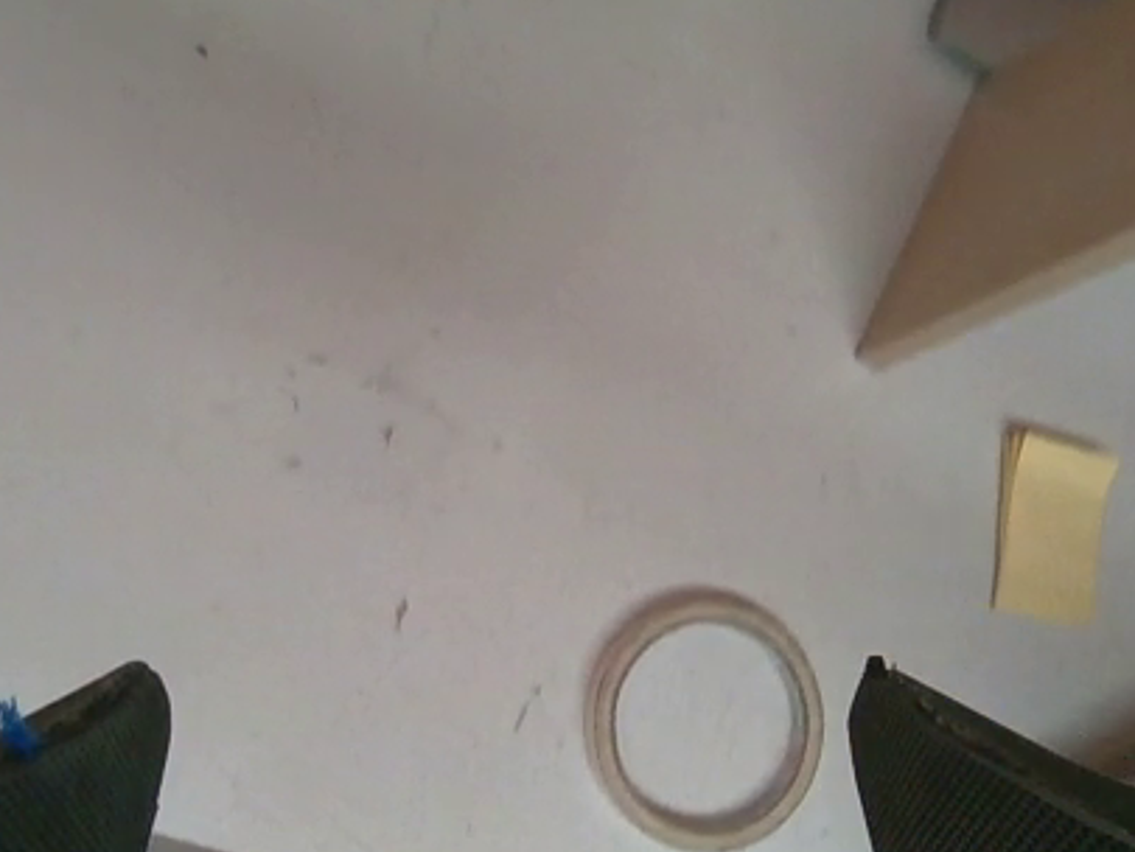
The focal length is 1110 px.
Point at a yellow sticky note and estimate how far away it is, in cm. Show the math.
Pixel: (1057, 480)
Endpoints: (1035, 616), (1063, 439)
Size in pixels = sqrt((1063 - 1035)**2 + (616 - 439)**2) = 179 px
Actual size ~ 7.6 cm
Depth = focal length * actual size / size in pixels = 1110 * 7.6 / 179 = 47.1 cm
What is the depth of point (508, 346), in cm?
40.5
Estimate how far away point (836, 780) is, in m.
0.426
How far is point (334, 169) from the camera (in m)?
0.392
